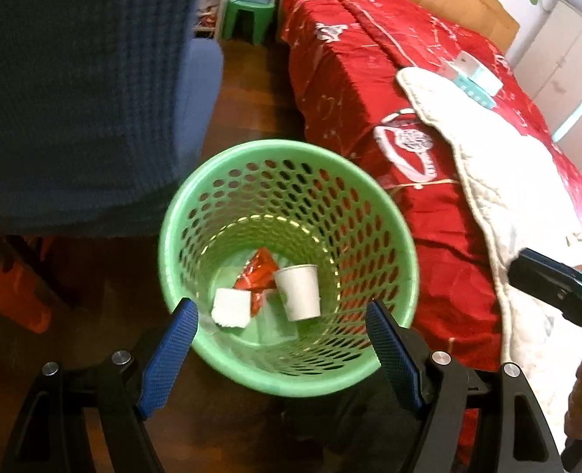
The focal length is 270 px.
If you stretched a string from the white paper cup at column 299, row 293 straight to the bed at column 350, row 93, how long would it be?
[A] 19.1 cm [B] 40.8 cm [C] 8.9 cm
B
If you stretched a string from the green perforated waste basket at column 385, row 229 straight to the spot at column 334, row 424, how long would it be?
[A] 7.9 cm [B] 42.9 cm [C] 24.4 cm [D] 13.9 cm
C
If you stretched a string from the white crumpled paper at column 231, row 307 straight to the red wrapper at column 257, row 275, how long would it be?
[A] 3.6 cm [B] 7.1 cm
B
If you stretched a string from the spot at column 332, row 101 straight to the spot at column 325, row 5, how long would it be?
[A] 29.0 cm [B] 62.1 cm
B
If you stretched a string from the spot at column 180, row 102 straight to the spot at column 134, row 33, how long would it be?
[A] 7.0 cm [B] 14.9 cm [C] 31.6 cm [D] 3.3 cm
A
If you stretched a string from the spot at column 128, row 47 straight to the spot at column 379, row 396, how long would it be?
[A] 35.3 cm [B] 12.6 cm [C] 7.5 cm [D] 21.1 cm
A
